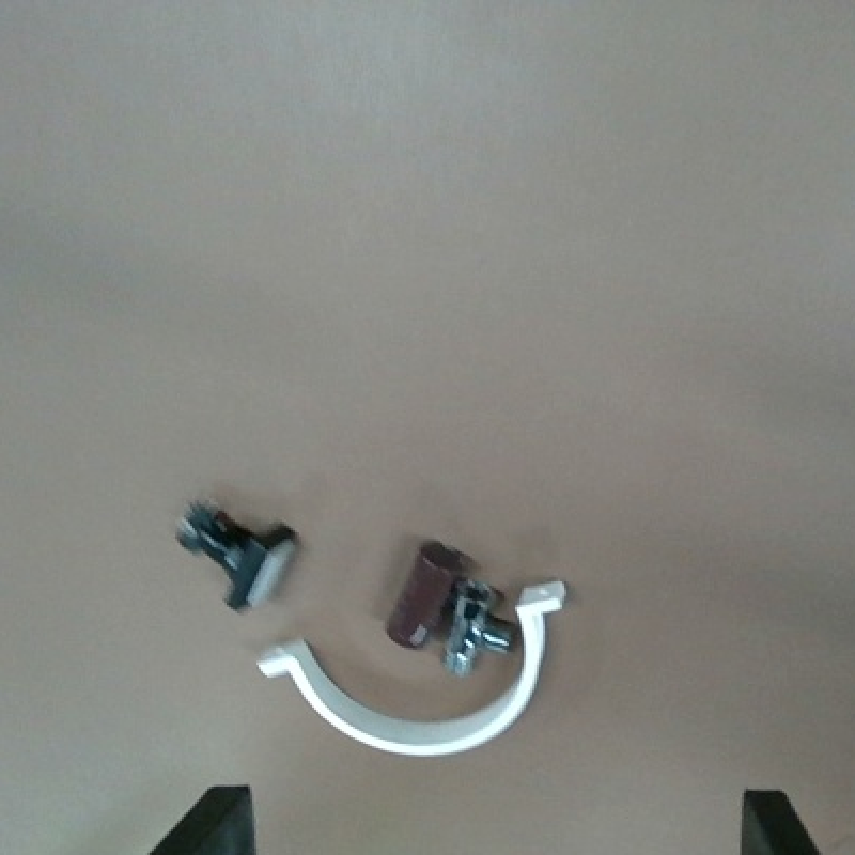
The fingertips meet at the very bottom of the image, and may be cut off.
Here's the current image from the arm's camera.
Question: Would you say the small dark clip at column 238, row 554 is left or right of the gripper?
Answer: Left

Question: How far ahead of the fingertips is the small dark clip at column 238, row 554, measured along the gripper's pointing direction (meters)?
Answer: 0.327 m

